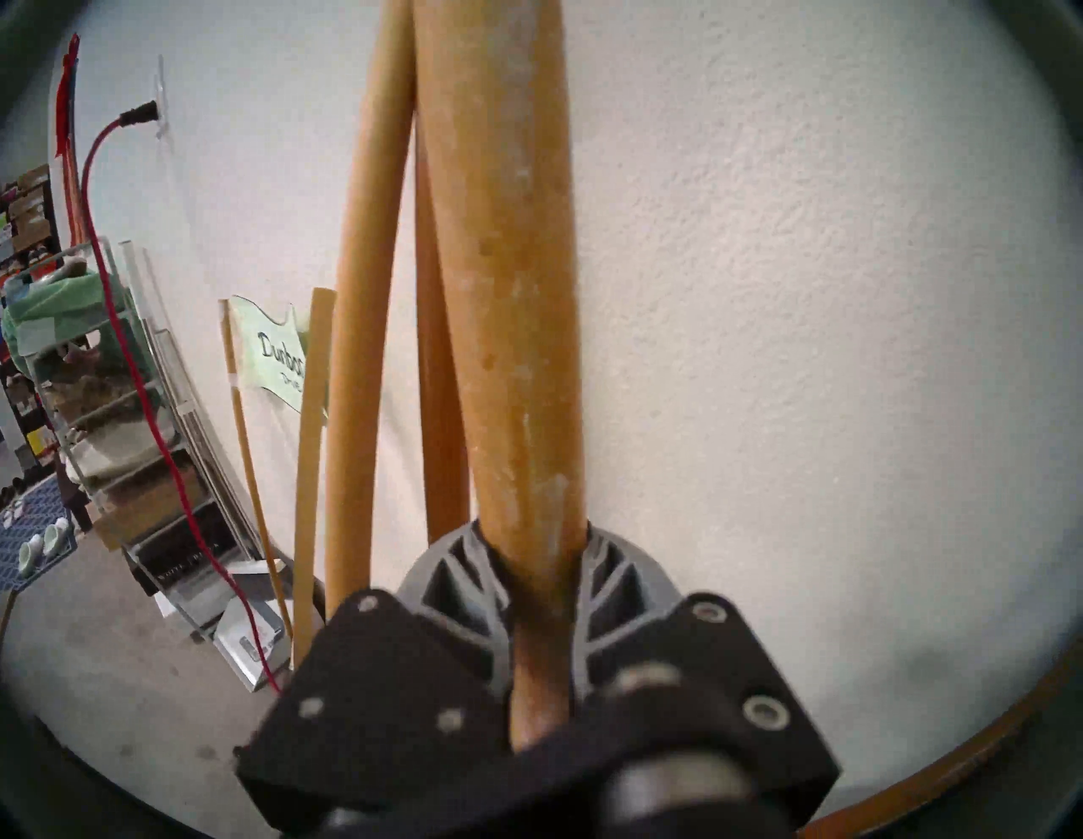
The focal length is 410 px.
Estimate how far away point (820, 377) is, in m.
0.208
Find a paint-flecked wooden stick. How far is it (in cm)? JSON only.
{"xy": [490, 56], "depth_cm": 6.5}
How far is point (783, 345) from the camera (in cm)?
21.2
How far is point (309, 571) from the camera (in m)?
0.396
